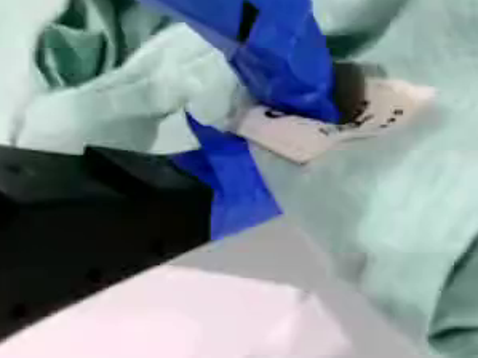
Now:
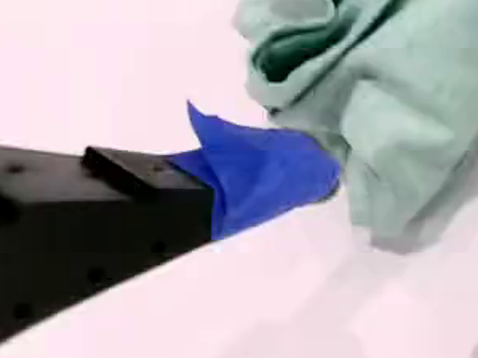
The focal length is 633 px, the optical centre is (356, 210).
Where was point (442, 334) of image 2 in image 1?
[84, 345]
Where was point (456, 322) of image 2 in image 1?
[91, 335]
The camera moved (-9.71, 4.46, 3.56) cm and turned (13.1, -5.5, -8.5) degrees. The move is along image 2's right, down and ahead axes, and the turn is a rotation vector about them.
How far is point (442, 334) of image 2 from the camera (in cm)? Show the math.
In image 1: (84, 345)
Lens distortion: small
With the camera's turn undone = (84, 345) rotated by (-13.1, 5.5, 8.5) degrees = (109, 458)
Parallax in x = 109 - 442 = -333 px
Pixels from centre = 109 - 356 = -247 px
Depth = (focal length * move right - pixels from centre * move ahead) / parallax = (633 * (-9.71) - (-247) * 3.56) / (-333) = (-6146.43 - (-879.32)) / (-333) = -5267.11 / (-333) = 15.8 cm
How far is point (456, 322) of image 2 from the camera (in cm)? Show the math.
In image 1: (91, 335)
Lens distortion: small
With the camera's turn undone = (91, 335) rotated by (-13.1, 5.5, 8.5) degrees = (118, 448)
Parallax in x = 118 - 456 = -338 px
Pixels from centre = 118 - 356 = -238 px
Depth = (focal length * move right - pixels from centre * move ahead) / parallax = (633 * (-9.71) - (-238) * 3.56) / (-338) = (-6146.43 - (-847.28)) / (-338) = -5299.15 / (-338) = 15.7 cm
